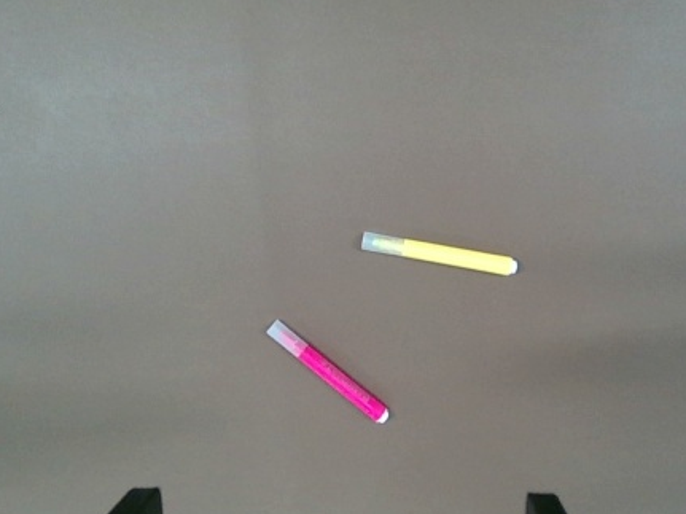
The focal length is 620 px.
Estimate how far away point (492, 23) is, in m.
0.49
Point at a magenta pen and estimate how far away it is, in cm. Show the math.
Pixel: (328, 373)
Opposite edges: (270, 325), (387, 419)
Apparent size = sqrt((387 - 270)**2 + (419 - 325)**2) = 150 px
Actual size ~ 13.3 cm
Depth = focal length * actual size / apparent size = 620 * 13.3 / 150 = 55.0 cm
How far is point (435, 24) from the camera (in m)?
0.49
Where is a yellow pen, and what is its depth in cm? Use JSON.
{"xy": [440, 255], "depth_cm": 52.3}
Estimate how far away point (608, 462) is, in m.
0.56
